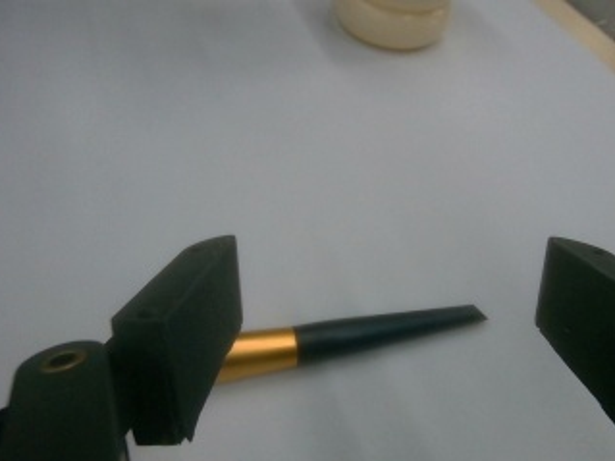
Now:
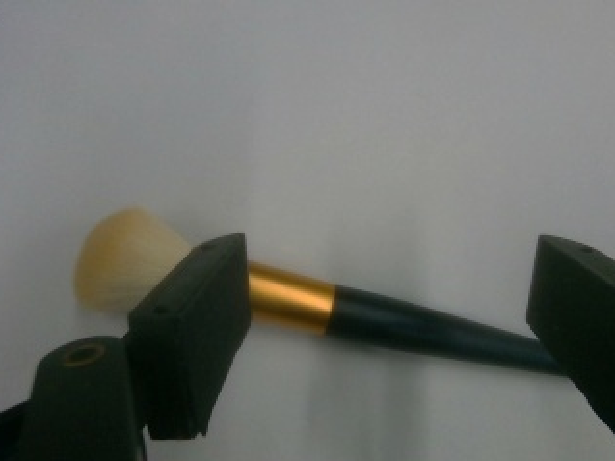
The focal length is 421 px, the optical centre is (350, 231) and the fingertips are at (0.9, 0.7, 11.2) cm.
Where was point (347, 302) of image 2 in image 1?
[306, 333]
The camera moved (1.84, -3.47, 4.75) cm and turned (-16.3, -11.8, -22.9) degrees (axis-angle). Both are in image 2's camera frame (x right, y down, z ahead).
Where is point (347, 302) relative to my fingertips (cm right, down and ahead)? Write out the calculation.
Same point in image 1: (306, 333)
Lens distortion: small
With the camera's turn undone = (306, 333) rotated by (16.3, 11.8, 22.9) degrees = (380, 206)
Disparity in y = 206 - 302 = -96 px
Pixels from centre = 206 - 231 = -25 px
Depth = (focal length * move down - pixels from centre * move ahead) / disparity = (421 * (-3.47) - (-25) * 4.75) / (-96) = (-1460.87 - (-118.75)) / (-96) = -1342.12 / (-96) = 14.0 cm
Right of the camera = (x - centre x) * depth / focal length = (347 - 350) * 14.0 / 421 = -0.1 cm
Down from the camera = (y - centre y) * depth / focal length = (302 - 231) * 14.0 / 421 = 2.4 cm
From the fingertips = (right, down, depth) - fingertips = (-0.1, 2.4, 14.0) - (0.9, 0.7, 11.2) = (-1.0, 1.7, 2.8) cm
Between the fingers? no
